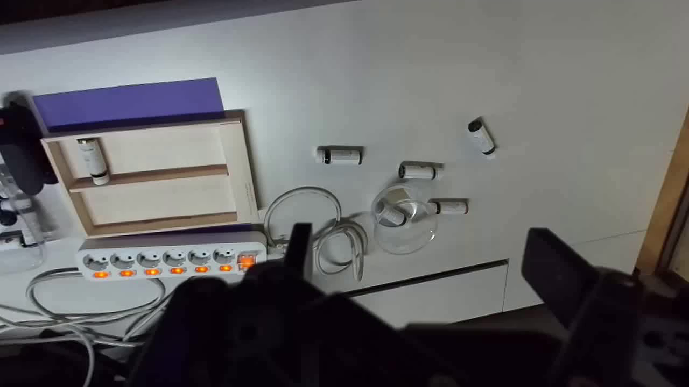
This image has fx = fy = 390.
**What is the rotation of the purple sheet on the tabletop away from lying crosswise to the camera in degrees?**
3

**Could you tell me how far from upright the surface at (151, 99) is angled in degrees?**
90

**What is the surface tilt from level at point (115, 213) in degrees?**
0

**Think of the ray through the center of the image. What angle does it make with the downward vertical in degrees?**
31

